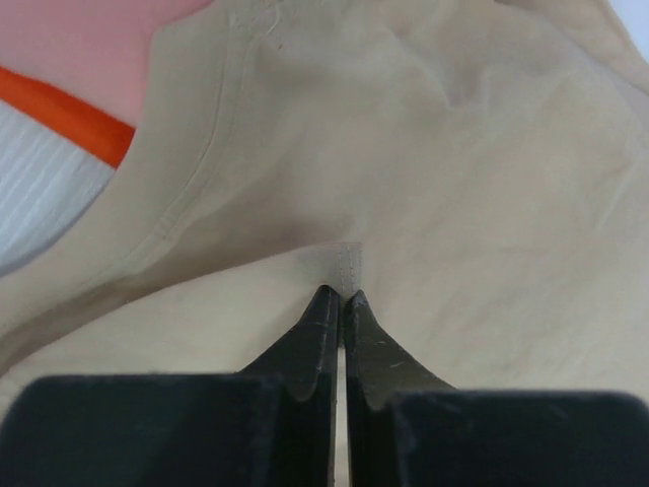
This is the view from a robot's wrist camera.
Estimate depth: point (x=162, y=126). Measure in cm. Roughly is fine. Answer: roughly 16cm
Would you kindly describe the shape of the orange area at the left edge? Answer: A straight, narrow strip
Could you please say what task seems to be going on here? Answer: A gripper seems to be picking up or arranging a piece of tan fabric.
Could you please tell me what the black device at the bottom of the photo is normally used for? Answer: Gripping and holding things
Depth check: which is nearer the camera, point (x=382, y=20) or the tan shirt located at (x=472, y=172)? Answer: point (x=382, y=20)
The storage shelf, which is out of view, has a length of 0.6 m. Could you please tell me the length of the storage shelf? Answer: 0.6 m
